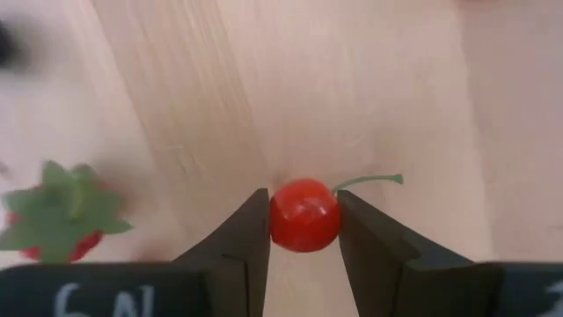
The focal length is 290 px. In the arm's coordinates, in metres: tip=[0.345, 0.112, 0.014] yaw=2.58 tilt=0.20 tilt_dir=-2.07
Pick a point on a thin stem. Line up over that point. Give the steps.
Thin stem: at (396, 177)
Going straight down, the gripper lands at: (308, 206)
Gap right in the image ≈ 0.043 m
Gap up in the image ≈ 0.006 m
Image right, in the arm's axes = (cos(yaw), sin(yaw)) = (cos(2.58), sin(2.58)) = (-0.846, 0.533)
Image up, in the arm's axes = (-sin(yaw), cos(yaw)) = (-0.533, -0.846)
Move = gap right * image right + gap up * image up = 0.043 * (-0.846, 0.533) + 0.006 * (-0.533, -0.846) = (-0.040, 0.018) m
Target = tip + move = (0.345, 0.112) + (-0.040, 0.018) = (0.305, 0.130) m
Length of the move = sqrt((-0.040)^2 + 0.018^2) = 0.044 m
Lined up to begin with (within 0.02 m)? 0.044 >= 0.02, so no
